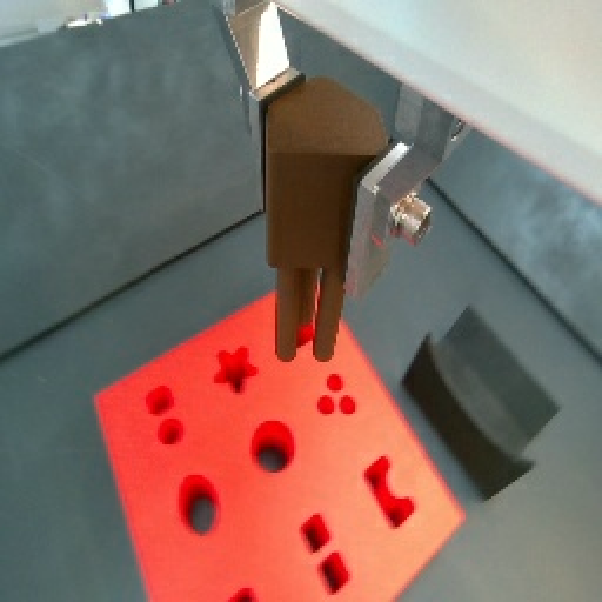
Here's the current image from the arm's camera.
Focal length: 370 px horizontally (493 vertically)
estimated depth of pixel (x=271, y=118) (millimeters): 124
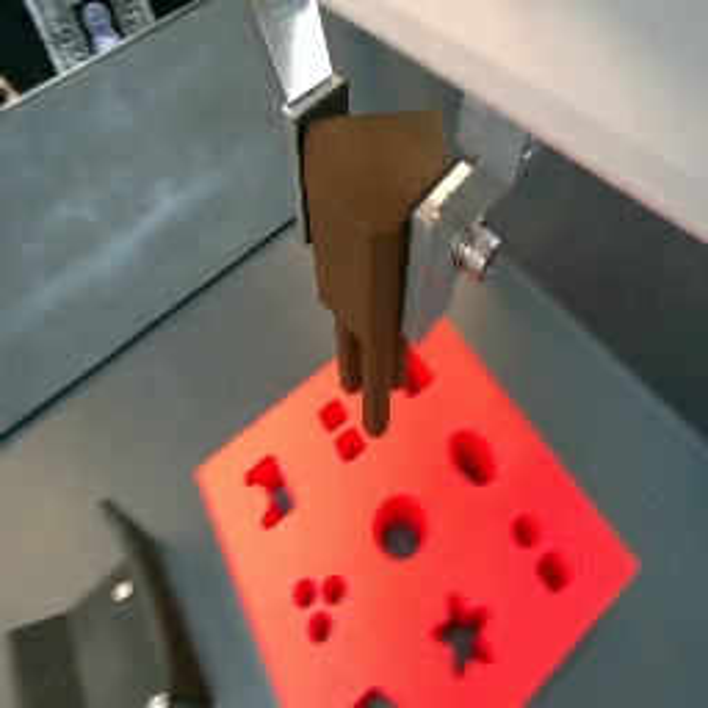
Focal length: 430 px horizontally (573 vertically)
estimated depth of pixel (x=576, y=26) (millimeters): 61
